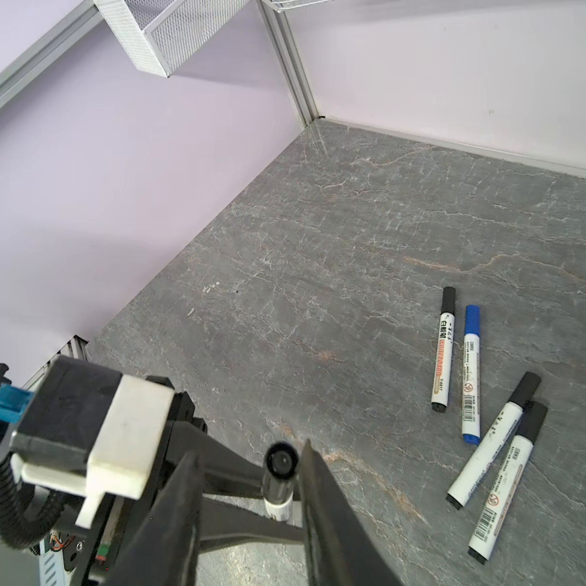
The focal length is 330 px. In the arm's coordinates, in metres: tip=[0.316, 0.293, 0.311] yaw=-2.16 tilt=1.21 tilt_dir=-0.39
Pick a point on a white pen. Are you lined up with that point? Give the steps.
White pen: pixel (484, 538)
Going straight down, the gripper lands at: (399, 540)
Error right in the image ≈ 0.067 m
Error up in the image ≈ -0.002 m
Image right, in the arm's axes = (cos(yaw), sin(yaw)) = (cos(-2.16), sin(-2.16)) = (-0.556, -0.831)
Image up, in the arm's axes = (-sin(yaw), cos(yaw)) = (0.831, -0.556)
Move = error right × image right + error up × image up = 0.067 × (-0.556, -0.831) + (-0.002) × (0.831, -0.556) = (-0.039, -0.055) m
New position = tip + move = (0.316, 0.293) + (-0.039, -0.055) = (0.277, 0.238) m
Length of the move = √((-0.039)² + (-0.055)²) = 0.067 m
Lined up (within 0.02 m)? 0.067 ≥ 0.02, so no
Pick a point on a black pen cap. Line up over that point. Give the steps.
Black pen cap: pixel (448, 300)
Going straight down, the gripper lands at: (399, 540)
Error right in the image ≈ 0.116 m
Error up in the image ≈ 0.208 m
Image right, in the arm's axes = (cos(yaw), sin(yaw)) = (cos(-2.16), sin(-2.16)) = (-0.556, -0.831)
Image up, in the arm's axes = (-sin(yaw), cos(yaw)) = (0.831, -0.556)
Move = error right × image right + error up × image up = 0.116 × (-0.556, -0.831) + 0.208 × (0.831, -0.556) = (0.108, -0.212) m
New position = tip + move = (0.316, 0.293) + (0.108, -0.212) = (0.424, 0.081) m
Length of the move = √(0.108² + (-0.212)²) = 0.238 m
Lined up before the move (within 0.02 m)? 0.238 ≥ 0.02, so no
